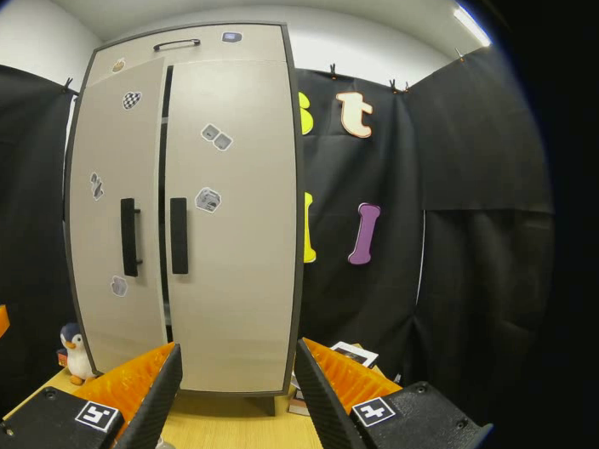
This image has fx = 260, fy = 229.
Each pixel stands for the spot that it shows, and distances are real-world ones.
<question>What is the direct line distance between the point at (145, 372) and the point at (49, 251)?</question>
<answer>Around 111.6 centimeters.</answer>
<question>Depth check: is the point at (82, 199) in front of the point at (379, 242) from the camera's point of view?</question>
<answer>Yes.</answer>
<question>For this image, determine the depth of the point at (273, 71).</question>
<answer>Around 46.9 centimeters.</answer>
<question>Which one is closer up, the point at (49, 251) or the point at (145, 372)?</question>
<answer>The point at (145, 372).</answer>
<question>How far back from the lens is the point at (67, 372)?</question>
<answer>Around 41.6 centimeters.</answer>
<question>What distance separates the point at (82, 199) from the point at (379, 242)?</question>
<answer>Around 114.2 centimeters.</answer>
